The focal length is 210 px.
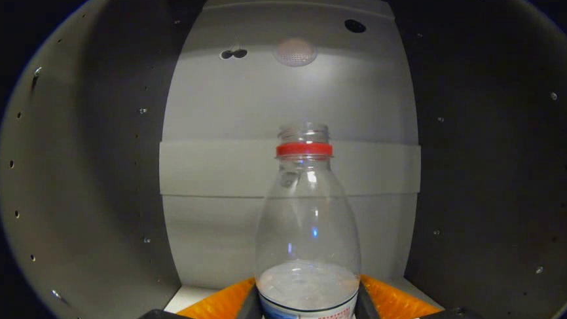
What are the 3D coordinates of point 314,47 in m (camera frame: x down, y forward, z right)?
(-0.172, 0.242, 0.036)

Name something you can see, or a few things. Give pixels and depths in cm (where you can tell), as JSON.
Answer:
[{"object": "bottle", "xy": [308, 247], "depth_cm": 9.6}, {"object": "cabinet", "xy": [85, 156]}]

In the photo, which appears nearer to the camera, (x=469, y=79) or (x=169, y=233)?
(x=469, y=79)

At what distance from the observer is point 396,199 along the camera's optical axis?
23.9cm

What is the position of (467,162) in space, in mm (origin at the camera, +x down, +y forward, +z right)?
(-3, 155, 189)

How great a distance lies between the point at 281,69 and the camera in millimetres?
242

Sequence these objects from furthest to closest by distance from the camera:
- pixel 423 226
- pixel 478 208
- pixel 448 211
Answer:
pixel 423 226 > pixel 448 211 > pixel 478 208

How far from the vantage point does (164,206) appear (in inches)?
9.48

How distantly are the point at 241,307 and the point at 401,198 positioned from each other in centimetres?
23.8

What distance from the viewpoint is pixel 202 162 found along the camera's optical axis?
0.777ft

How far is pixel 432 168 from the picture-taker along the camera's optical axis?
21.6 cm

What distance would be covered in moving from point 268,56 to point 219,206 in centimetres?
22.3

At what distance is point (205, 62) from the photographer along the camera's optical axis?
0.248 metres

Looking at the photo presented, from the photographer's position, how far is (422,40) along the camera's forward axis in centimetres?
20.3

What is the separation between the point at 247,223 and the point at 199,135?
133 millimetres

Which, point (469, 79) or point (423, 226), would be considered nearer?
point (469, 79)

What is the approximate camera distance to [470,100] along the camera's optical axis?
0.475 feet

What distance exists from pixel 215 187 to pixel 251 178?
1.81 inches
